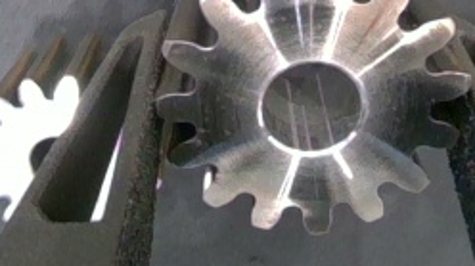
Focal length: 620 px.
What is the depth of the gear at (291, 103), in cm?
9.9
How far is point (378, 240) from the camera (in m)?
0.176
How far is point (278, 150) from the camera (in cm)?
9.9
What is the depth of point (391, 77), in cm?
9.7
